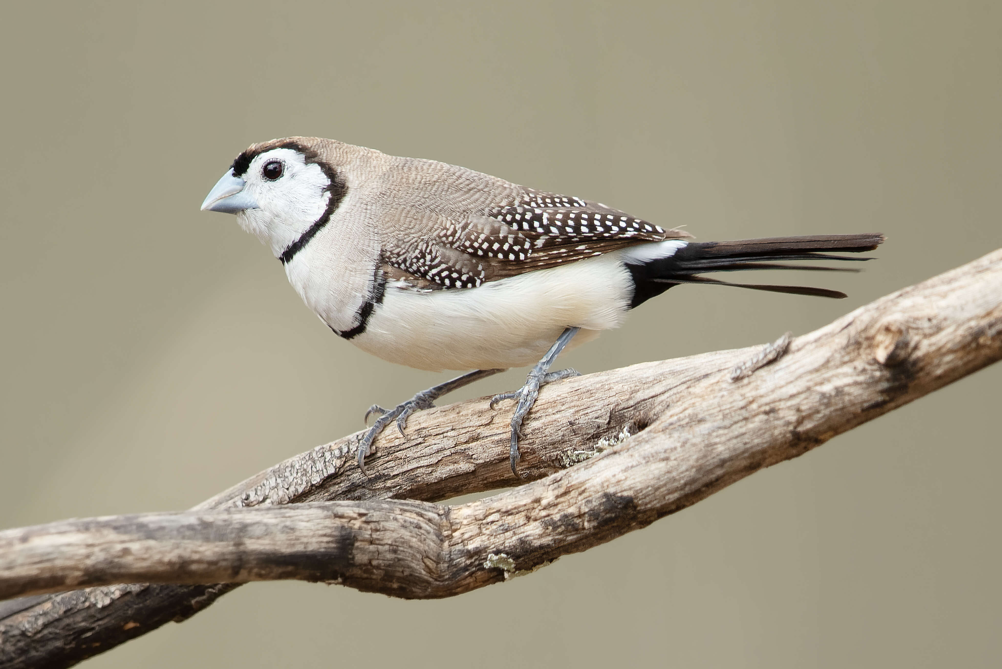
<question>Actual length of the bird seen at 472,262, please. (in mm)</question>
<answer>102 millimetres.</answer>
